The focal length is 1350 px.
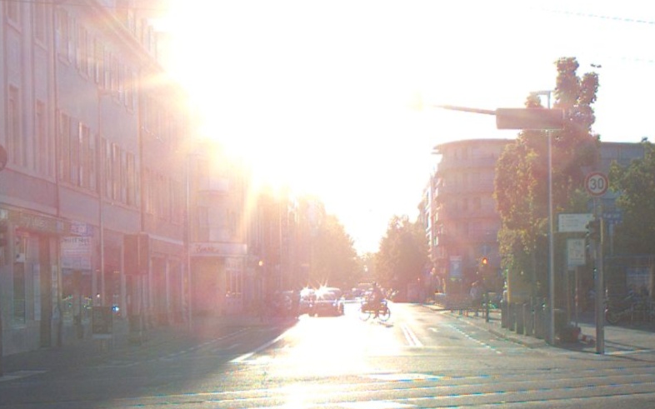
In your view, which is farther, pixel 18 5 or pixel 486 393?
pixel 18 5

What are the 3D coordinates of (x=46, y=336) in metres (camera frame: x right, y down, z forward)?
(-8.53, 3.83, 40.80)

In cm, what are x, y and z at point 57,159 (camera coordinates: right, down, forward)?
(-834, -132, 4200)

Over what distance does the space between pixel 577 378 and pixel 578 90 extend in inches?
863

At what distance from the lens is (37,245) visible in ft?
129

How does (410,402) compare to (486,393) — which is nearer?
(410,402)

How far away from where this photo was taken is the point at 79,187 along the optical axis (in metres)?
45.0

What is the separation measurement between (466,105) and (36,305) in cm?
1437

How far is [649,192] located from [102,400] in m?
43.8

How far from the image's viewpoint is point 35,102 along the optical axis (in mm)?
39823

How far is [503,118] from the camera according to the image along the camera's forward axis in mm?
32772

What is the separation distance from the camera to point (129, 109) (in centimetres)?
5523

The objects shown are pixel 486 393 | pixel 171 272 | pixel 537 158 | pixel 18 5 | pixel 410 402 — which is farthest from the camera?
pixel 171 272

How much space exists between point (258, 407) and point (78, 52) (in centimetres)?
2989

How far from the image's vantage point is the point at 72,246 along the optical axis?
42174mm

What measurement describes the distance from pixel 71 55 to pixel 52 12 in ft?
8.24

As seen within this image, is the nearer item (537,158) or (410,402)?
(410,402)

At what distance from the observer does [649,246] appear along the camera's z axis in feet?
200

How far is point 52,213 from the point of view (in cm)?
4138

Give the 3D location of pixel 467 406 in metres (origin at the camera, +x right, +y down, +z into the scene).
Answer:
(1.79, 2.48, 17.18)

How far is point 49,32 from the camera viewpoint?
41853 millimetres

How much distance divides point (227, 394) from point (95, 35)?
101ft

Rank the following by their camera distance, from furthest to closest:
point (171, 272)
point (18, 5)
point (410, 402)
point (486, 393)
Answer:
point (171, 272) → point (18, 5) → point (486, 393) → point (410, 402)
